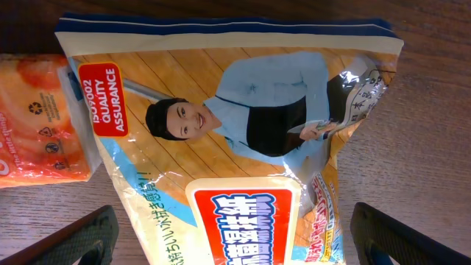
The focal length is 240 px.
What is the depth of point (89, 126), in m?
0.103
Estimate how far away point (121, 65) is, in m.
0.089
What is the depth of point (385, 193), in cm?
16.8
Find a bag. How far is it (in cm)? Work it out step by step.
Location: (49, 154)
Edge pixels: (50, 55), (50, 182)
Apparent size = 182 - 55 = 127 px
Physical size: about 5.4 cm
Distance = focal length * physical size / apparent size = 240 * 5.4 / 127 = 10.2 cm
